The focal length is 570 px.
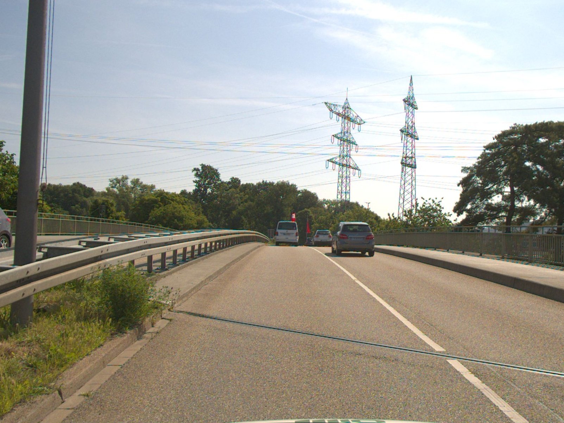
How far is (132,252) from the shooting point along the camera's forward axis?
876cm

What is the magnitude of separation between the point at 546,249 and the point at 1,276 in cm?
1723

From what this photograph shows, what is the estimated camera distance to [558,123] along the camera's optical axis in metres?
34.1

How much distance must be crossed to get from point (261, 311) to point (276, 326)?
4.49 feet

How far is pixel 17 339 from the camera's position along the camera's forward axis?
533cm

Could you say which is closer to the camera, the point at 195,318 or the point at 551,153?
the point at 195,318

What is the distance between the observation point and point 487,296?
1098cm

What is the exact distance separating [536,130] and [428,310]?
31.0 m

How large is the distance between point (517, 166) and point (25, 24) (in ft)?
104

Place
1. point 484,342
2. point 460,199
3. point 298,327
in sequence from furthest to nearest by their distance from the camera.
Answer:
point 460,199 → point 298,327 → point 484,342

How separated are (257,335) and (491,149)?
1342 inches

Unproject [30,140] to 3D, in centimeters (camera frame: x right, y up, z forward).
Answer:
(-249, 67, 577)

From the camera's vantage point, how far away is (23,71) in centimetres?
577

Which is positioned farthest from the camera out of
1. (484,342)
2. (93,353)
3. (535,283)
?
(535,283)

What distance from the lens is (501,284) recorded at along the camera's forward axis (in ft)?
42.9

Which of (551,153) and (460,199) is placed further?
(460,199)

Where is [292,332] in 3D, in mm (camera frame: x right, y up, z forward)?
(136, -1452, 7192)

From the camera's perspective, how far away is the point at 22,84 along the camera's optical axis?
5.78 m

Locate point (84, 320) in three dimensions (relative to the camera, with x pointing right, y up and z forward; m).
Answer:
(-2.20, -1.16, 6.46)

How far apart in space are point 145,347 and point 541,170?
109 feet

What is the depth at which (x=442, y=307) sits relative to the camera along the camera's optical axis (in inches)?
373

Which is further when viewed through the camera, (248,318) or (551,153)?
(551,153)

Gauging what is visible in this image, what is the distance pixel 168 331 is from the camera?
7220mm
